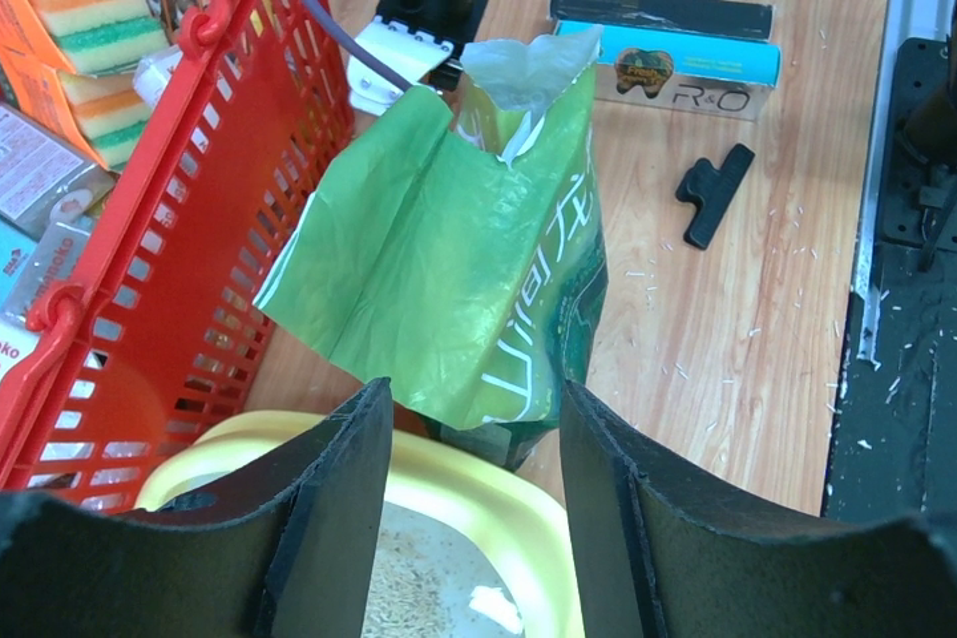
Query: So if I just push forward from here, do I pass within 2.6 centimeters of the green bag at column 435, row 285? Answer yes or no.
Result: No
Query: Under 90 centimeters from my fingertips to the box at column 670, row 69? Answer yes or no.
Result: Yes
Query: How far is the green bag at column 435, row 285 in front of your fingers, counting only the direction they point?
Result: Roughly 8.8 centimeters
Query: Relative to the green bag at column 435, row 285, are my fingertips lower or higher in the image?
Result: Lower
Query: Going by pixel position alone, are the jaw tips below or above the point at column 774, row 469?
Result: Above
